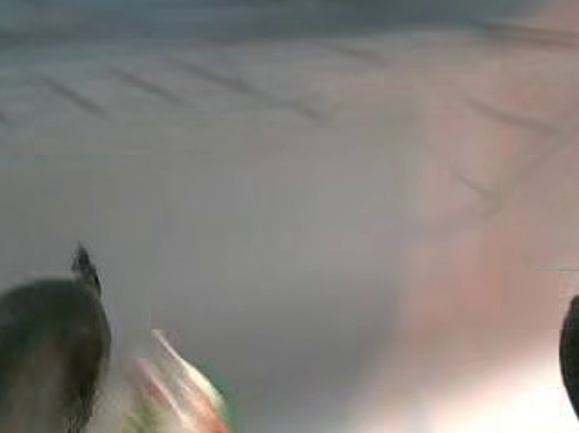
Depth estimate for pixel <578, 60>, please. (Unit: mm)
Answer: about 398 mm
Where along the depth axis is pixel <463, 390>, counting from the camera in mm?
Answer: about 408 mm
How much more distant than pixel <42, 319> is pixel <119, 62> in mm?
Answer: about 235 mm
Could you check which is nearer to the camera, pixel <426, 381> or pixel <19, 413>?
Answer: pixel <19, 413>
